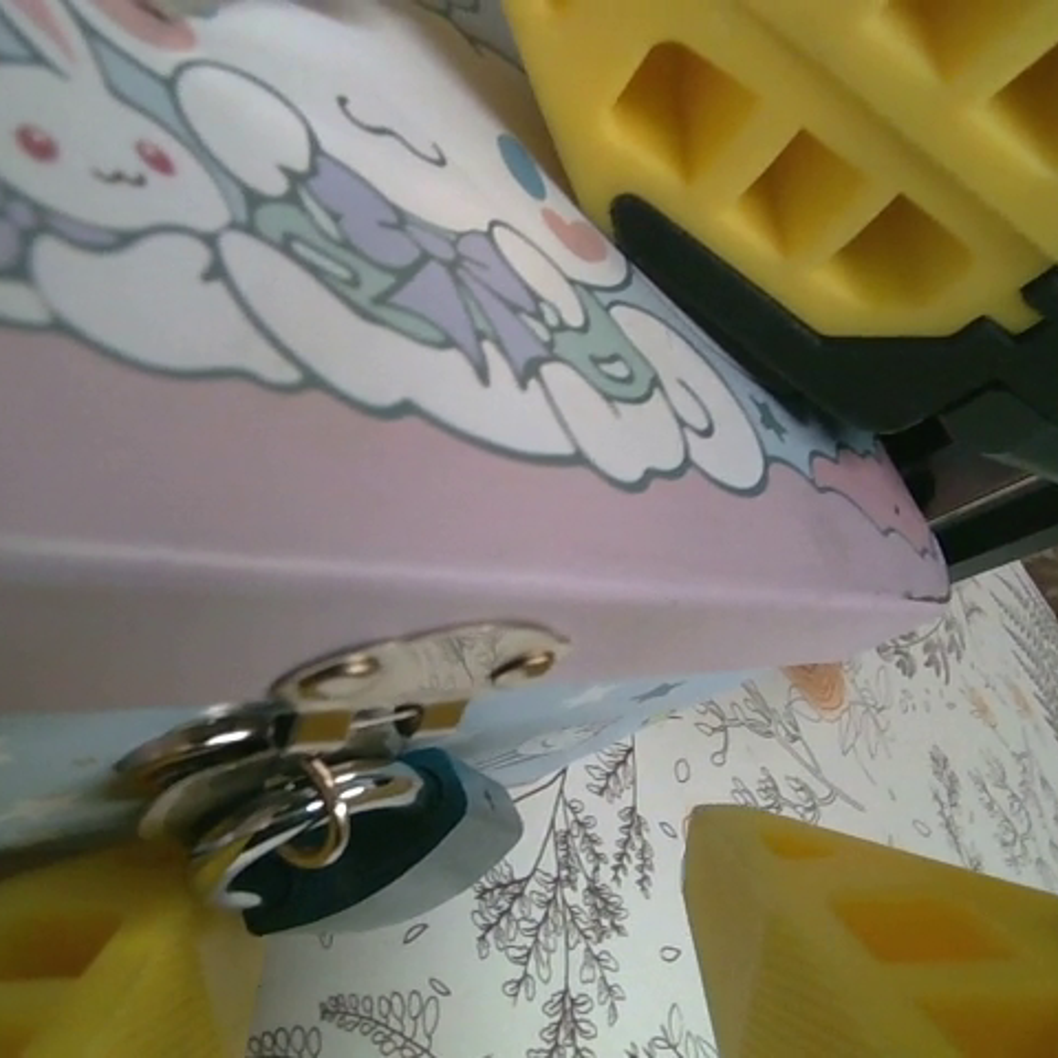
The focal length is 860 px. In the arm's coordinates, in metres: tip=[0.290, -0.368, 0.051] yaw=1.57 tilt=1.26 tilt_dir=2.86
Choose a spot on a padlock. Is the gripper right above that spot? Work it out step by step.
Padlock: pixel (391, 856)
Going straight down, the gripper lands at: (312, 916)
Gap right in the image ≈ -0.015 m, ignoring height (the point only appears right of the landing spot because of the viewpoint)
Gap up in the image ≈ -0.005 m, ignoring height (the point only appears above the landing spot because of the viewpoint)
Image right, in the arm's axes = (cos(yaw), sin(yaw)) = (cos(1.57), sin(1.57)) = (0.001, 1.000)
Image up, in the arm's axes = (-sin(yaw), cos(yaw)) = (-1.000, 0.001)
Move = gap right × image right + gap up × image up = -0.015 × (0.001, 1.000) + (-0.005) × (-1.000, 0.001) = (0.005, -0.015) m
Goal = tip + move = (0.290, -0.368) + (0.005, -0.015) = (0.295, -0.383) m
Length of the move = √(0.005² + (-0.015)²) = 0.016 m
Lined up (within 0.02 m)? 0.016 < 0.02, so yes
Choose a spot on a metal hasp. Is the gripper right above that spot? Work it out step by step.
Metal hasp: pixel (413, 673)
Going straight down, the gripper lands at: (312, 916)
Gap right in the image ≈ -0.032 m, ignoring height (the point only appears right of the landing spot because of the viewpoint)
Gap up in the image ≈ -0.004 m
Image right, in the arm's axes = (cos(yaw), sin(yaw)) = (cos(1.57), sin(1.57)) = (0.001, 1.000)
Image up, in the arm's axes = (-sin(yaw), cos(yaw)) = (-1.000, 0.001)
Move = gap right × image right + gap up × image up = -0.032 × (0.001, 1.000) + (-0.004) × (-1.000, 0.001) = (0.004, -0.032) m
Goal = tip + move = (0.290, -0.368) + (0.004, -0.032) = (0.294, -0.400) m
Length of the move = √(0.004² + (-0.032)²) = 0.032 m
Lined up (within 0.02 m)? 0.032 ≥ 0.02, so no
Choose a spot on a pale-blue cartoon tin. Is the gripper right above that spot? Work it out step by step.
Pale-blue cartoon tin: pixel (192, 508)
Going straight down, the gripper lands at: (312, 916)
Gap right in the image ≈ -0.053 m
Gap up in the image ≈ -0.008 m, ignoring height (the point only appears above the landing spot because of the viewpoint)
Image right, in the arm's axes = (cos(yaw), sin(yaw)) = (cos(1.57), sin(1.57)) = (0.001, 1.000)
Image up, in the arm's axes = (-sin(yaw), cos(yaw)) = (-1.000, 0.001)
Move = gap right × image right + gap up × image up = -0.053 × (0.001, 1.000) + (-0.008) × (-1.000, 0.001) = (0.008, -0.053) m
Goal = tip + move = (0.290, -0.368) + (0.008, -0.053) = (0.298, -0.421) m
Length of the move = √(0.008² + (-0.053)²) = 0.054 m
Lined up (within 0.02 m)? 0.054 ≥ 0.02, so no
